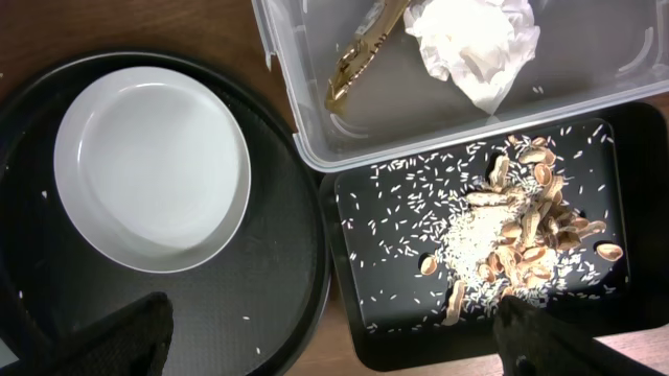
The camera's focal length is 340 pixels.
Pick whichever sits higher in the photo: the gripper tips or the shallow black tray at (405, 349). The gripper tips
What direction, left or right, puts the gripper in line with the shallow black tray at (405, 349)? right
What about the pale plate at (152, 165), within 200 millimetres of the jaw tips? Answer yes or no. No
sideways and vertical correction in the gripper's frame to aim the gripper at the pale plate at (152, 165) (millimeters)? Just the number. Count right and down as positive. (-174, +45)
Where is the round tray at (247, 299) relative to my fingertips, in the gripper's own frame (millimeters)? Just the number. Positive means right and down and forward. (-85, +170, +188)
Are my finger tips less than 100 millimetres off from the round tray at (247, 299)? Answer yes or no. No
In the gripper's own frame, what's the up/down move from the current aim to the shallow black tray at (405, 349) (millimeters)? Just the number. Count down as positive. +201
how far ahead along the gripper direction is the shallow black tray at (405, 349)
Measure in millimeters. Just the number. 155
